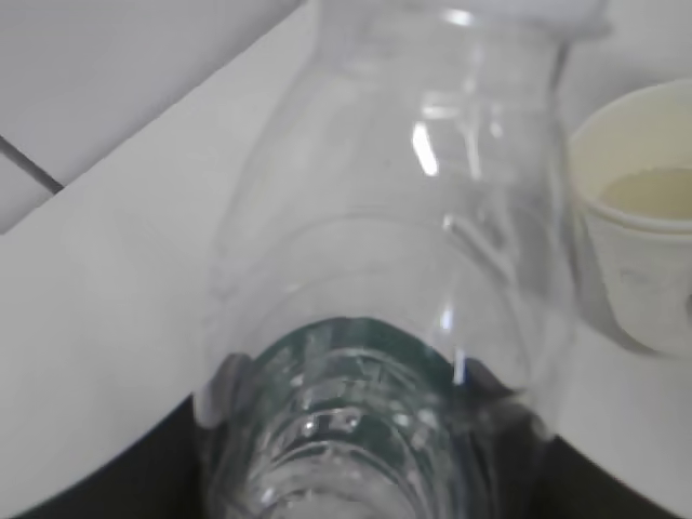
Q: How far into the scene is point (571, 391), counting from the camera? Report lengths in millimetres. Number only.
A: 231
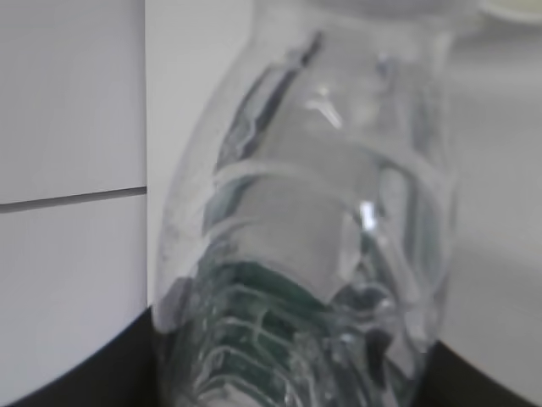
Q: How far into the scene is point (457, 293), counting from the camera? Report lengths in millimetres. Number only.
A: 207
